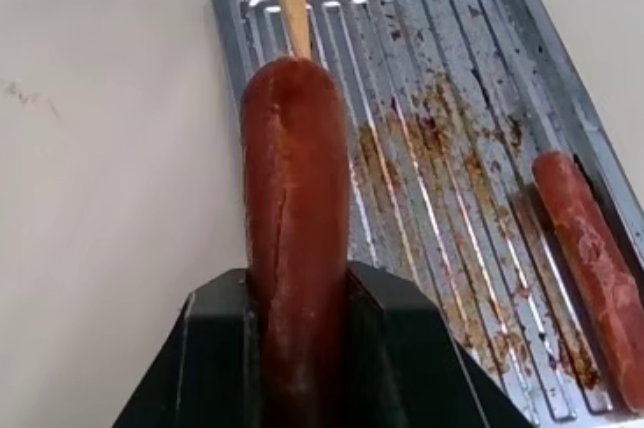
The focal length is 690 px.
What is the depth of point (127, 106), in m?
0.269
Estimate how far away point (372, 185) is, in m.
0.249
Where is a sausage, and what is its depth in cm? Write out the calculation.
Pixel: (602, 278)
Endpoints: (579, 290), (628, 271)
Size in the image = √((628 − 579)² + (290 − 271)²) = 53 px
Actual size ≈ 1.6 cm
Depth = focal length × actual size / size in the image = 690 × 1.6 / 53 = 20.8 cm
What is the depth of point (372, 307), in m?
0.079
